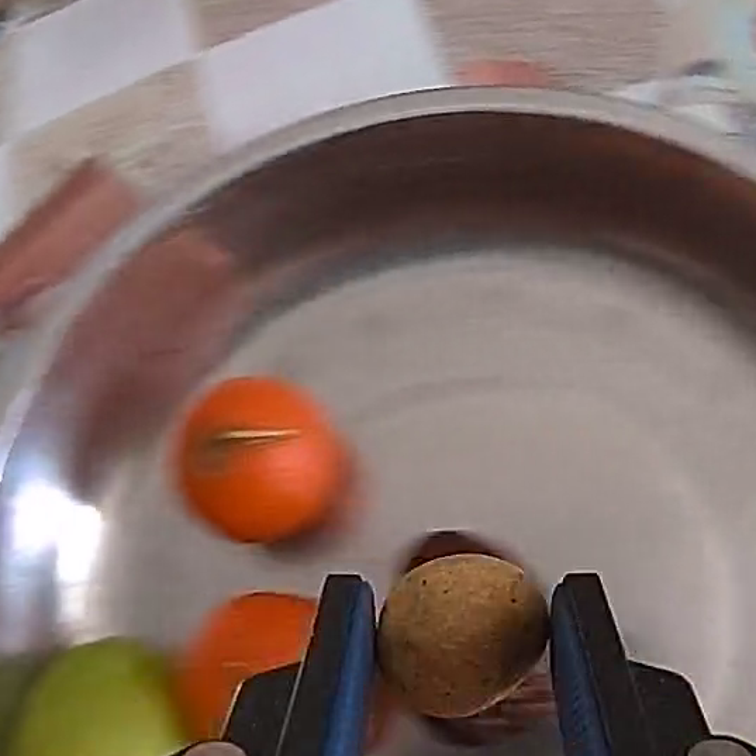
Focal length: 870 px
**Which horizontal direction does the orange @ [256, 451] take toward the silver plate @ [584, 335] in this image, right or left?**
right

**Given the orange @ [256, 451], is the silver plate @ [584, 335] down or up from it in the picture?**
up

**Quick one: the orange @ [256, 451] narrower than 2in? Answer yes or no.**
yes

